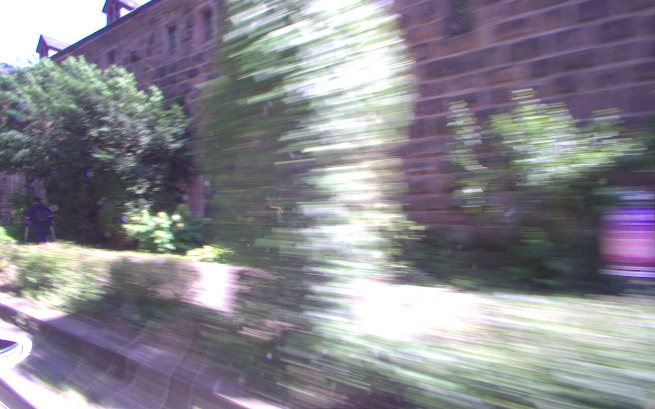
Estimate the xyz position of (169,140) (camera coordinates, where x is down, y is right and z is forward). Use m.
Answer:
(-2.03, -4.80, 10.10)

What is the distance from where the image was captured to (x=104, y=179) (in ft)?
36.0

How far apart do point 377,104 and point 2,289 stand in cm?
627

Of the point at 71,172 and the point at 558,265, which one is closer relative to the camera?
the point at 558,265

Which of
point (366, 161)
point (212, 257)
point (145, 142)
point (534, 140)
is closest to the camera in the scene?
point (366, 161)

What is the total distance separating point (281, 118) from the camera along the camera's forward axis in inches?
75.8

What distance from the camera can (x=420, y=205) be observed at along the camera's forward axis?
7823 mm

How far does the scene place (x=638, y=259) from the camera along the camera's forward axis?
4175 millimetres

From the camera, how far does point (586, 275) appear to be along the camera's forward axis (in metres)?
5.36

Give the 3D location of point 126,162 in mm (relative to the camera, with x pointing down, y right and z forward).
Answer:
(-1383, -5938, 9890)

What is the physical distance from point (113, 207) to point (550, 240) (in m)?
11.6

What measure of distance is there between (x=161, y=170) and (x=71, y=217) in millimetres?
4474

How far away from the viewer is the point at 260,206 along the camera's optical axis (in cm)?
209

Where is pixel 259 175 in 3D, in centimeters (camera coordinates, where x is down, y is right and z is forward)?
(-22, -44, 217)

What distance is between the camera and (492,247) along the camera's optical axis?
704 cm

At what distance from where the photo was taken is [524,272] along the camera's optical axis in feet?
17.6

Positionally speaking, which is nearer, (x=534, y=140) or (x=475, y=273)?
(x=534, y=140)

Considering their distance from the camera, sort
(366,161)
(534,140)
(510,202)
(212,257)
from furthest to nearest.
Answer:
(212,257) > (510,202) > (534,140) > (366,161)

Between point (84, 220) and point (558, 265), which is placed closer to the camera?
point (558, 265)

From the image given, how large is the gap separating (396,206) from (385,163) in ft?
19.8

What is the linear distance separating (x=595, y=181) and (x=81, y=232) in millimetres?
16030

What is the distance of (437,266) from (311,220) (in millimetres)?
5062

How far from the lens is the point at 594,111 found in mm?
6174
